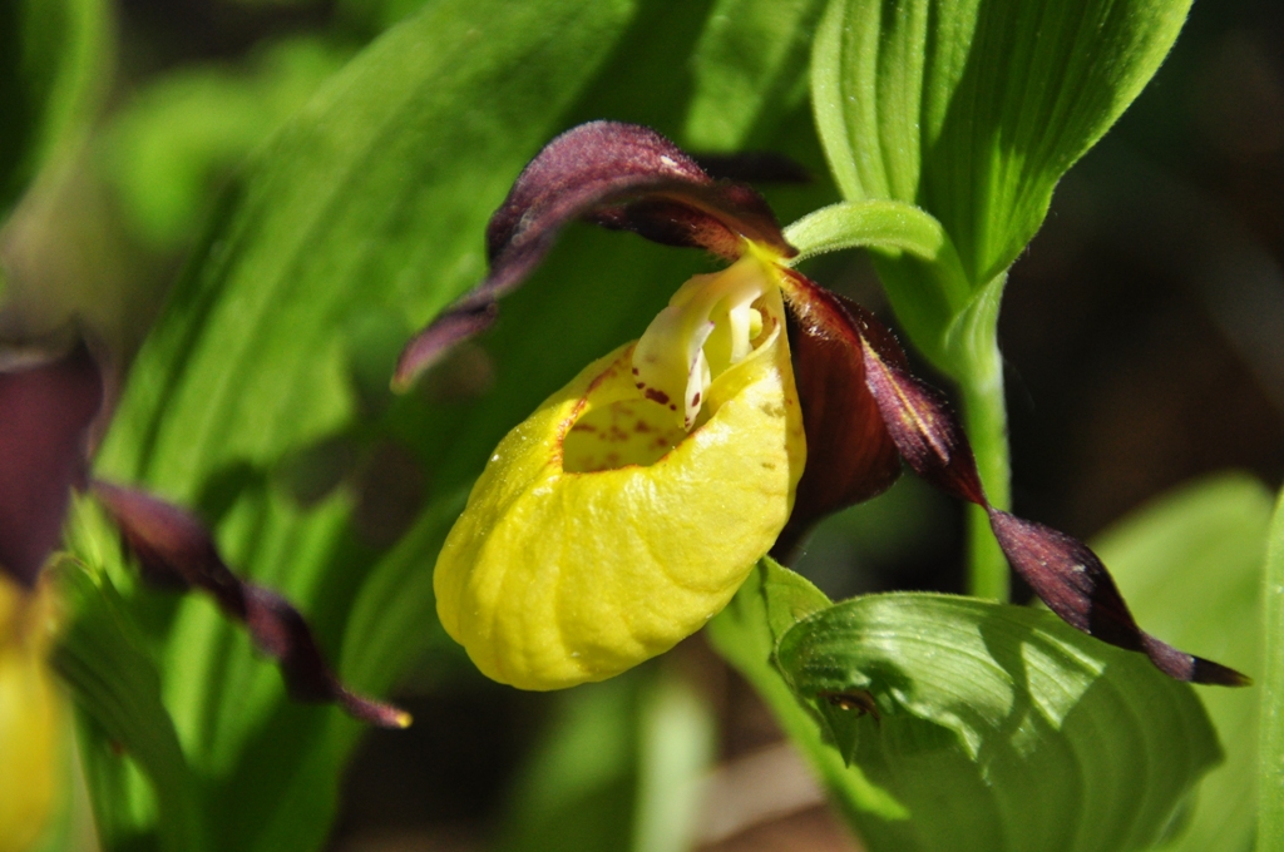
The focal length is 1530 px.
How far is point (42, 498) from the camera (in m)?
0.12
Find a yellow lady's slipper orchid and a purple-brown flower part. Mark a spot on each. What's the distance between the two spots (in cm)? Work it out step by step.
Yellow lady's slipper orchid: pixel (695, 436), depth ≈ 12.1 cm
Purple-brown flower part: pixel (934, 450), depth ≈ 11.8 cm
Gap across the image ≈ 1.9 cm
Depth gap = 12.1 - 11.8 = 0.3 cm
Total distance = sqrt(gap across the image^2 + depth gap^2) = sqrt(1.9^2 + 0.3^2) = 1.9 cm
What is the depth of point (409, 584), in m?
0.14
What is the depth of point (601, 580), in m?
0.12
